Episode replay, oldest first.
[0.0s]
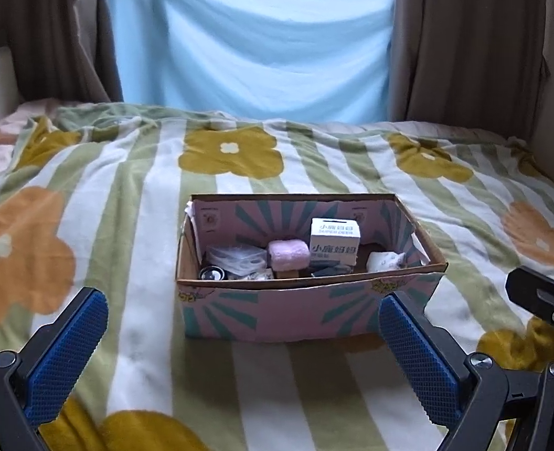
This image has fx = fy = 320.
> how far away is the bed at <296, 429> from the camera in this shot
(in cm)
30cm
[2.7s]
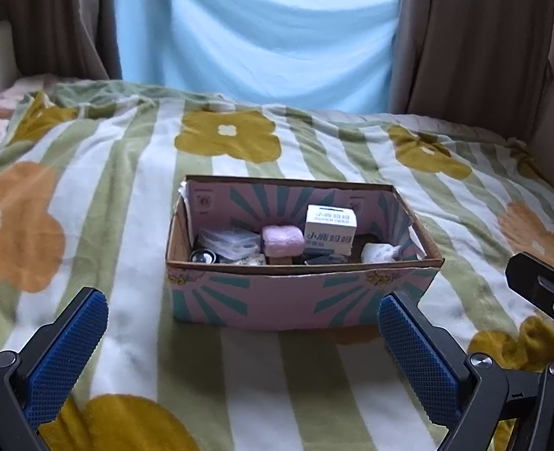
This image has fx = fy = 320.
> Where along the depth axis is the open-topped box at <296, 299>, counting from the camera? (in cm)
34cm
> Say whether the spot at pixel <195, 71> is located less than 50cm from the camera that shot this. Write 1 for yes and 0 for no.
0
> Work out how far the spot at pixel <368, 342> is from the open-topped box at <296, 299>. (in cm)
13cm
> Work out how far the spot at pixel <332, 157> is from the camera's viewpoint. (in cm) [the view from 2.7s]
76cm
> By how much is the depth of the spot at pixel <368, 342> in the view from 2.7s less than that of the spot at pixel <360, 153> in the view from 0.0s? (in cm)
48cm
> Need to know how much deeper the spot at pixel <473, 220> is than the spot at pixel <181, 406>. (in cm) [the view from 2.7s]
31cm
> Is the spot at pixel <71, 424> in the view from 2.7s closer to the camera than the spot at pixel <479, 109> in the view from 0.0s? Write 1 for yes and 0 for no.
1
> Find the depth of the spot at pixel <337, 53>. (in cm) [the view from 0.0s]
110cm
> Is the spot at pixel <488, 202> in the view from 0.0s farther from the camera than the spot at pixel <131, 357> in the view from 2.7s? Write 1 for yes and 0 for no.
1
